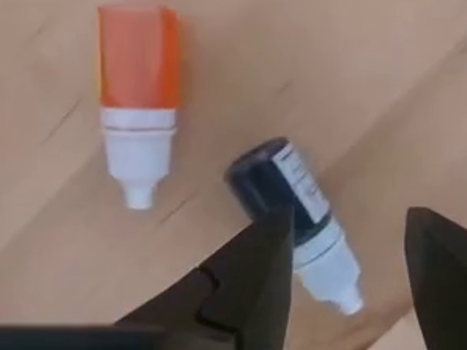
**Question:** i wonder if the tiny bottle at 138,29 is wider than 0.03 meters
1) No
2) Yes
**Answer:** 1)

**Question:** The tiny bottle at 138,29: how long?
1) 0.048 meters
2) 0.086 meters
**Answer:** 1)

